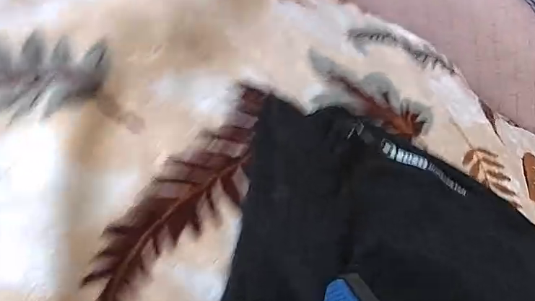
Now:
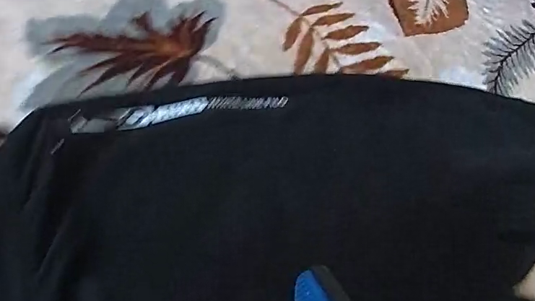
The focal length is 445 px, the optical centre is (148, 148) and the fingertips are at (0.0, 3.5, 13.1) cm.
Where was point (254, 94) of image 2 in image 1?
[450, 177]
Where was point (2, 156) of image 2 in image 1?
[316, 120]
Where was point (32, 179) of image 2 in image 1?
[333, 146]
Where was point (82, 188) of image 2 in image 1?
[355, 173]
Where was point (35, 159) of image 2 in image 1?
[334, 135]
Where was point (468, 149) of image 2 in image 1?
out of view
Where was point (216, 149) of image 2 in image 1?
[422, 197]
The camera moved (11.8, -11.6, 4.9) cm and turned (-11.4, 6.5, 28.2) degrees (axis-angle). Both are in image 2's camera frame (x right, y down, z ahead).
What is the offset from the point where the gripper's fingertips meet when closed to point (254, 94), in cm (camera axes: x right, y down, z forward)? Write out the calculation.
Match in image 1: (450, 177)
Lens distortion: too large to triangulate
Estimated depth ≈ 27.3 cm
Right of the camera ≈ 6.7 cm
Down from the camera ≈ -3.4 cm
From the fingertips = (right, down, depth) − fingertips = (6.7, -3.4, 27.3) − (0.0, 3.5, 13.1) = (6.7, -6.9, 14.2) cm
Between the fingers? no
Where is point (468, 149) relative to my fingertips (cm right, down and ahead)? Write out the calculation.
Match in image 1: out of view, so can't triangulate
Estimated depth ≈ 24.9 cm
Right of the camera ≈ 22.1 cm
Down from the camera ≈ 0.0 cm
From the fingertips = (right, down, depth) − fingertips = (22.1, 0.0, 24.9) − (0.0, 3.5, 13.1) = (22.1, -3.5, 11.8) cm
Between the fingers? no
